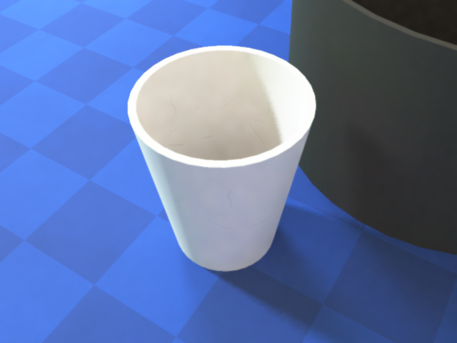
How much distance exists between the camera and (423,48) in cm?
17.7

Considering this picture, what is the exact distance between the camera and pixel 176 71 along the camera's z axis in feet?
0.711

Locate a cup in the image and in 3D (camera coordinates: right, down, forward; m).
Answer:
(223, 126), at (-0.003, -0.023, 0.245)

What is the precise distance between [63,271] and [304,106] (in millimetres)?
144

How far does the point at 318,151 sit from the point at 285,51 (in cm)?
13.7

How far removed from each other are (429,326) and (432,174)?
7.0 cm

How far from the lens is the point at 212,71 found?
0.225 m

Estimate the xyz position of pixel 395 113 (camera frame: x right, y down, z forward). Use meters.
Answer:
(0.070, -0.024, 0.203)

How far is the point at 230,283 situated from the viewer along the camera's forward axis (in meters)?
0.238

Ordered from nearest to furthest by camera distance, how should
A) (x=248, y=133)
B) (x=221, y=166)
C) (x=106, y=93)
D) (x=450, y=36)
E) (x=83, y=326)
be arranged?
(x=221, y=166), (x=83, y=326), (x=248, y=133), (x=106, y=93), (x=450, y=36)

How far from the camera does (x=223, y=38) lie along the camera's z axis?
384 mm

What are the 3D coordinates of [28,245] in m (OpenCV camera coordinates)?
(-0.105, 0.039, 0.254)

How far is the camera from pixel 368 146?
0.737ft

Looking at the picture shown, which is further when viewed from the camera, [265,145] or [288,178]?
[265,145]

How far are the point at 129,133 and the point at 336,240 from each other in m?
0.146

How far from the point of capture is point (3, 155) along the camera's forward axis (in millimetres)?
299

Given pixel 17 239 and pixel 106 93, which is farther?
pixel 106 93

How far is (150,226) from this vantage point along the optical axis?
0.262 meters
